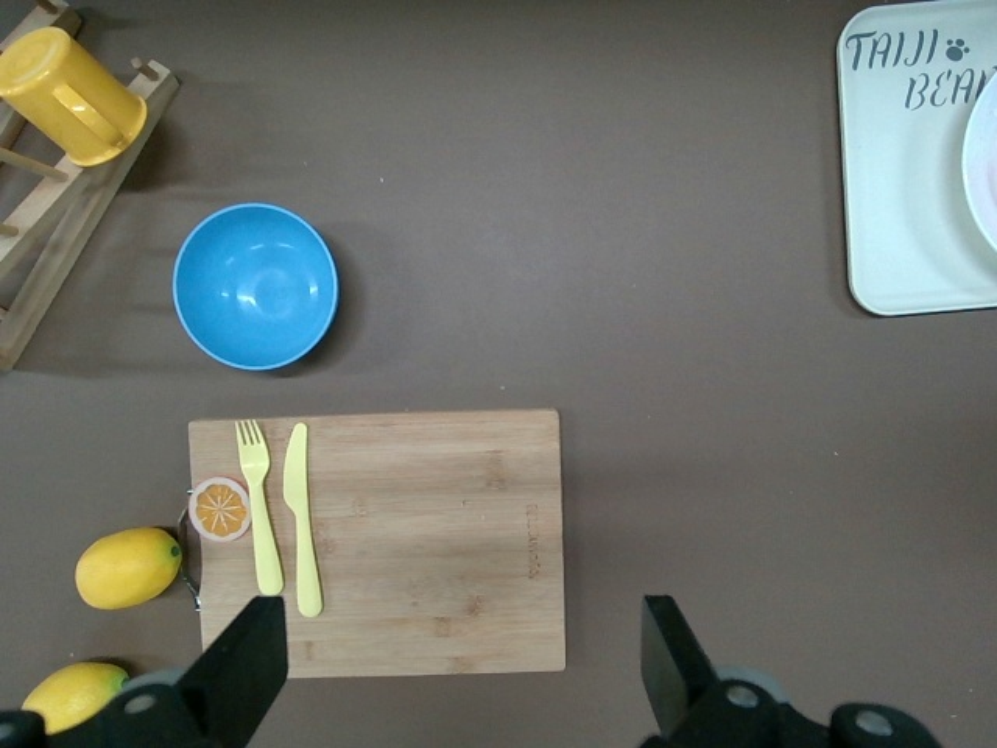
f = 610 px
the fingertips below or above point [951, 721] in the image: above
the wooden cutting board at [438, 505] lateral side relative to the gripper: left
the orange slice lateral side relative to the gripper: left
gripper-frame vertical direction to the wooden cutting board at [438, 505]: down
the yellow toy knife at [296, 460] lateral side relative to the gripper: left
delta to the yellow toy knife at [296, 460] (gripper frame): left by 17.3 cm; down by 4.0 cm; forward by 36.5 cm
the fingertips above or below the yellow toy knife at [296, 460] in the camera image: below
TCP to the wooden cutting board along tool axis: 36.5 cm
